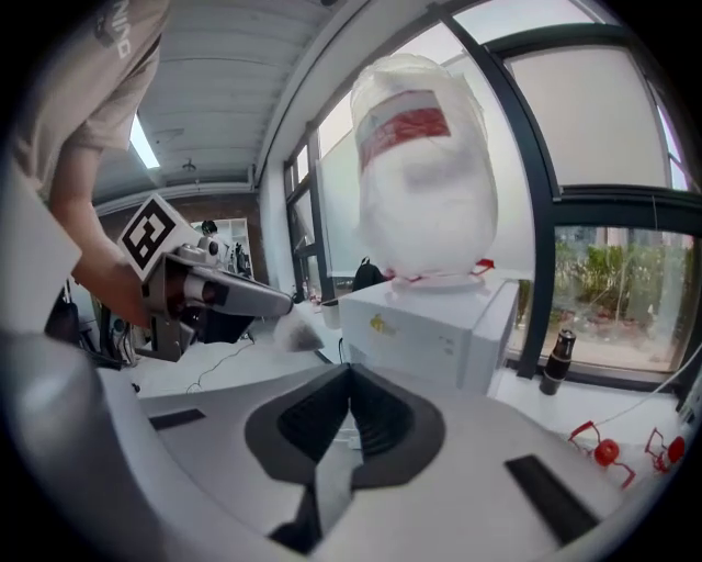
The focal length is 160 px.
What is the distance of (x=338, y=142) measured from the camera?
51.06 inches

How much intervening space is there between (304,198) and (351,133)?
118.4 cm

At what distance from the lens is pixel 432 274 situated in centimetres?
25.6

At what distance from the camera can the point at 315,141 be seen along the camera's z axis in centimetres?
156.6

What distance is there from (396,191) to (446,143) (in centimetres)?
10.0

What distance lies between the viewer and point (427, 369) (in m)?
0.185

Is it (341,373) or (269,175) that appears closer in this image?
(341,373)

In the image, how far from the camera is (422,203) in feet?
0.679

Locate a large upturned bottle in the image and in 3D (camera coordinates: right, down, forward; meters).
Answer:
[423,165], at (0.096, -0.158, 0.186)

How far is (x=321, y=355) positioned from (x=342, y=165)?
1.772m

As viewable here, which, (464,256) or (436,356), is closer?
(436,356)

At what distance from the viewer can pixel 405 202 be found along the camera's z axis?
21.8 centimetres

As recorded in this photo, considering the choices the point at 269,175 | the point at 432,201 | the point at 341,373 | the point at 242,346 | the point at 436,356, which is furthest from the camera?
the point at 269,175

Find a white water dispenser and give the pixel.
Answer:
(428,323)

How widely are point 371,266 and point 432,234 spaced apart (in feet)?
2.641

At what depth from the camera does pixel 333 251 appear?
1.701 m

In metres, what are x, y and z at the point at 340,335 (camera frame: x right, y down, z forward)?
(-0.090, 0.385, 1.171)

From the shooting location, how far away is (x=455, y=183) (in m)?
0.181

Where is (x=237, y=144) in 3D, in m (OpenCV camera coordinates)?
(-1.804, -2.159, 1.820)
